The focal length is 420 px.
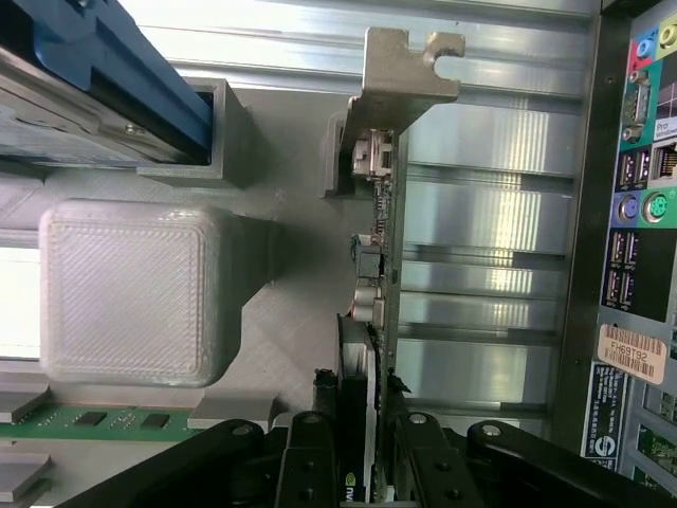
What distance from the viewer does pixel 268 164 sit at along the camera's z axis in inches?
7.81

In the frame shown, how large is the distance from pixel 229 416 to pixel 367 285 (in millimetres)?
94

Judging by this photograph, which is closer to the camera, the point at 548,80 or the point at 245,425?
the point at 245,425

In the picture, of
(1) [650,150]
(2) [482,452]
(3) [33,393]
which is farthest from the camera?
(3) [33,393]

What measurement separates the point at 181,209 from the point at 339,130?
0.355 ft

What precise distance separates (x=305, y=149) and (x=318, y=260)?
0.176 ft

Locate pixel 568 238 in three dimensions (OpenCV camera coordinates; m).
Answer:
(0.113, -0.010, 0.203)

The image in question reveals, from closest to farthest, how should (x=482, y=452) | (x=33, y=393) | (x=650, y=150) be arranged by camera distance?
(x=482, y=452) → (x=650, y=150) → (x=33, y=393)

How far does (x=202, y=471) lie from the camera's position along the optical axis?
0.09 metres

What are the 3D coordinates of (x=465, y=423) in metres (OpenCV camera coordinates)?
(0.067, 0.086, 0.215)

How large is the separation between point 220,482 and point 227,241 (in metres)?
0.06

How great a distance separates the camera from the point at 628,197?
183mm

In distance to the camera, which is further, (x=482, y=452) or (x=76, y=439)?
(x=76, y=439)

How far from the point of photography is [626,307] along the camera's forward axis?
0.18 meters

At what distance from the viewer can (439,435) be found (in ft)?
0.32

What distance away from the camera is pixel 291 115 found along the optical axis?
19.7 cm

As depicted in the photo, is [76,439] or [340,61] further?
[340,61]

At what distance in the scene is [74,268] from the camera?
6.0cm

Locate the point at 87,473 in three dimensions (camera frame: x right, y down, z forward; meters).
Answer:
(-0.124, 0.106, 0.204)

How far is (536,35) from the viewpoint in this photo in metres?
0.20

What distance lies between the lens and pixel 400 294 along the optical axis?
0.21m

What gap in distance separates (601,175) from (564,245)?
0.04 m
